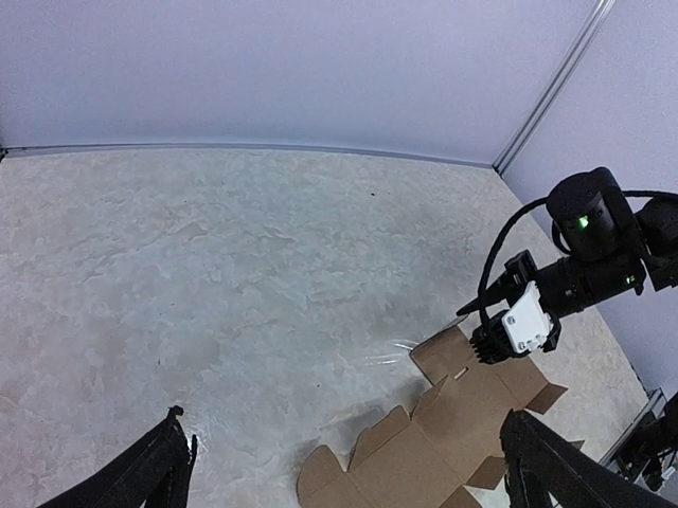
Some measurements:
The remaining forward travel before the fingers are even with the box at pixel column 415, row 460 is 16.6 cm.
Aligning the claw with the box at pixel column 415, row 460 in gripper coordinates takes 8.3 cm to the right and 28.0 cm down.
